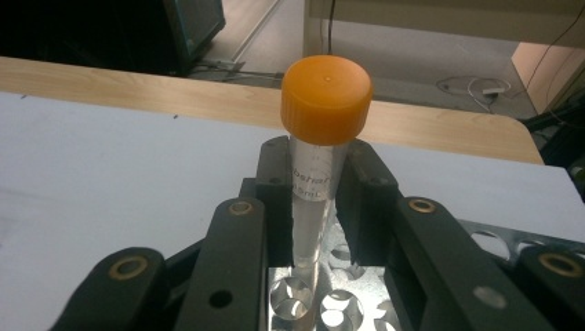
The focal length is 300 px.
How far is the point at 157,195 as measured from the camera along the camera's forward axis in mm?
263

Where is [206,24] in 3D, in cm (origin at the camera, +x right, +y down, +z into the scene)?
(-47.9, -80.2, 167.7)

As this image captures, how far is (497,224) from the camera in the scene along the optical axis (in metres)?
0.246

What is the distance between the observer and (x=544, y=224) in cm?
24.6

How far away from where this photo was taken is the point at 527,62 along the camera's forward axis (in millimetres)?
1591

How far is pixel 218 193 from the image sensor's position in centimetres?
26.5

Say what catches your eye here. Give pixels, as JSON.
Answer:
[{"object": "clear orange-capped tube", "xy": [324, 131]}, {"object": "metal rack", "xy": [324, 305]}]

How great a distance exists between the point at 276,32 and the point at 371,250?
214.2 centimetres

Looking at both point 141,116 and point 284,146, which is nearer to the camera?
point 284,146

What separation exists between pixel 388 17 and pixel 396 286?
4.515 ft

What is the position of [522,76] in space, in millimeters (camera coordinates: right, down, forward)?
(1263, -493, 1625)

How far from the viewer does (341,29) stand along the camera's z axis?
6.620 feet

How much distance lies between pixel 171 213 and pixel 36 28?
1.369 m

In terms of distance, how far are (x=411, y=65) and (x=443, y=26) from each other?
20.58 inches

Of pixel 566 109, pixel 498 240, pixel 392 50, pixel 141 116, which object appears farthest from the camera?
pixel 392 50

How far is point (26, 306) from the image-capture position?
0.660 feet

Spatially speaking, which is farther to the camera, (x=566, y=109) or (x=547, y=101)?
(x=547, y=101)

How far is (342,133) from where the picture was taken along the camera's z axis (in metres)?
0.066
